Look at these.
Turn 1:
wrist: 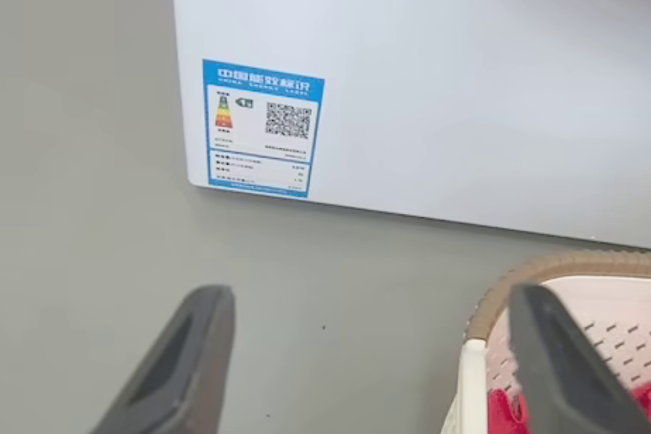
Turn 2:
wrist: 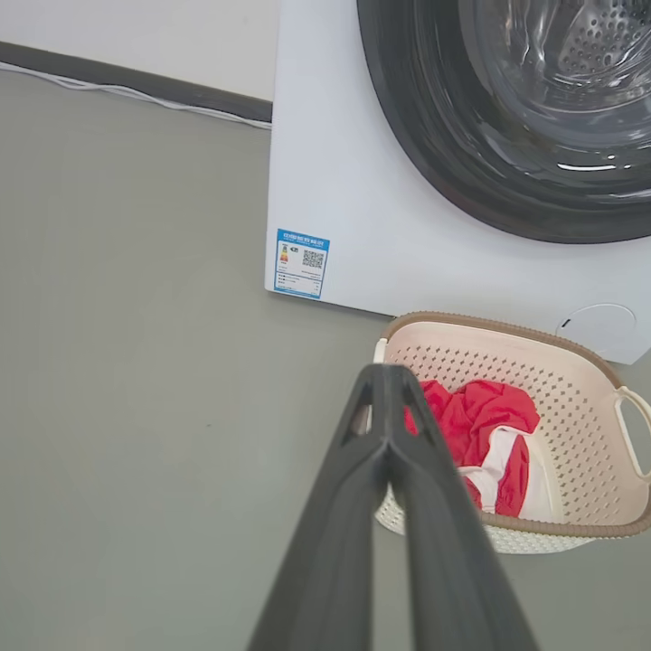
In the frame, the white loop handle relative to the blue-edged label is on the right.
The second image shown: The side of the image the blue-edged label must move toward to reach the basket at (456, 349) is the right.
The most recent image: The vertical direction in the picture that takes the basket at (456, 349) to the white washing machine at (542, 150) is up.
